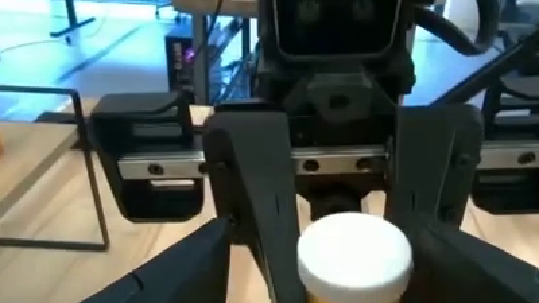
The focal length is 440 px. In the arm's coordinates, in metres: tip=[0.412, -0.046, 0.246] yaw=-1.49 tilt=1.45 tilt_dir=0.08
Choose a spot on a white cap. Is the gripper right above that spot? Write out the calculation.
White cap: at (353, 245)
Where the gripper would land: (314, 279)
Offset right in the picture ≈ 0.006 m
Offset up in the picture ≈ -0.012 m (measured parallel to the ground, though from here the point appears above the landing spot)
Picture right, in the arm's axes = (cos(yaw), sin(yaw)) = (cos(-1.49), sin(-1.49)) = (0.081, -0.997)
Picture up, in the arm's axes = (-sin(yaw), cos(yaw)) = (0.997, 0.081)
Move = offset right × picture right + offset up × picture up = 0.006 × (0.081, -0.997) + (-0.012) × (0.997, 0.081) = (-0.011, -0.007) m
Goal = tip + move = (0.412, -0.046) + (-0.011, -0.007) = (0.401, -0.053) m
Distance to move = √((-0.011)² + (-0.007)²) = 0.013 m
Lined up (within 0.02 m)? 0.013 < 0.02, so yes
